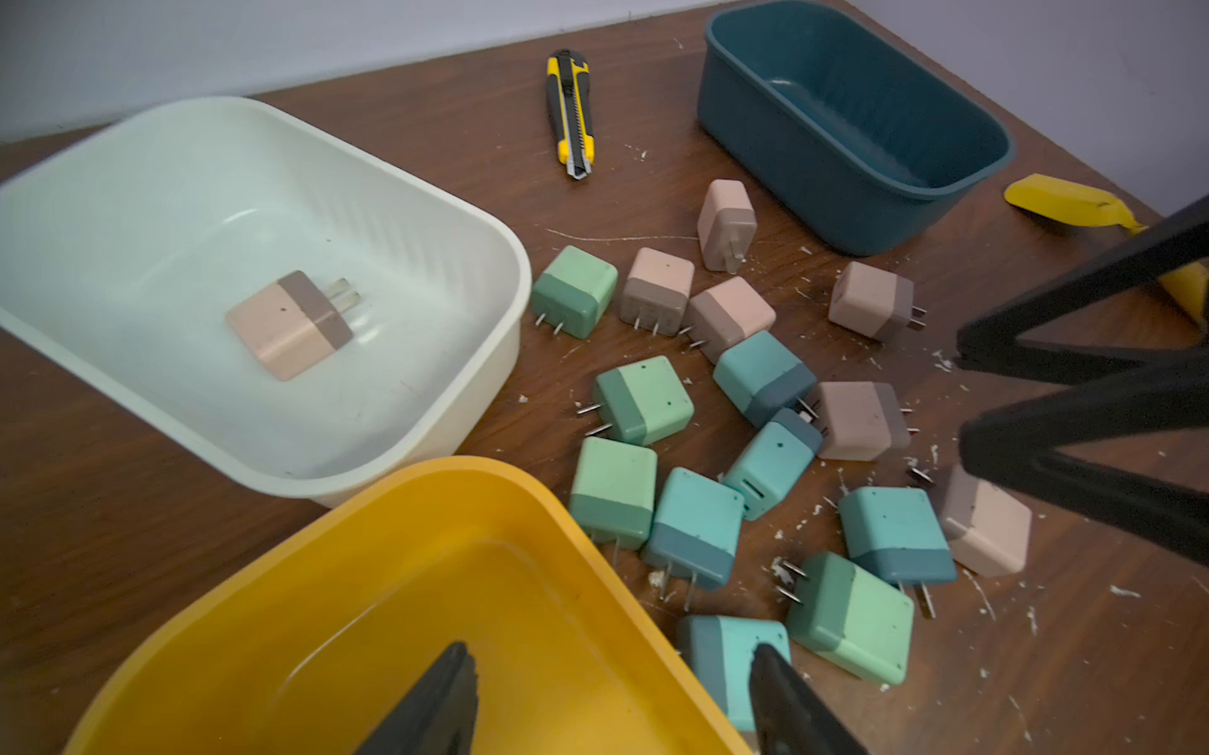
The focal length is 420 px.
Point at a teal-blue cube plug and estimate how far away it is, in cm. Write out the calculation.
Location: (774, 460)
Edge pixels: (744, 497), (808, 422)
Size in pixels = sqrt((808 - 744)**2 + (497 - 422)**2) = 99 px
Actual size ~ 5.1 cm
Distance = focal length * actual size / size in pixels = 420 * 5.1 / 99 = 21.6 cm
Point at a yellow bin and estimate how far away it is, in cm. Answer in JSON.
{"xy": [455, 554], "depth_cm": 21.0}
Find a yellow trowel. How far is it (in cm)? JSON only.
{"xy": [1060, 200], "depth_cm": 38.1}
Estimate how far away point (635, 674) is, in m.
0.181
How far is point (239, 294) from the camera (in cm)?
26.5
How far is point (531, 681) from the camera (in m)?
0.191
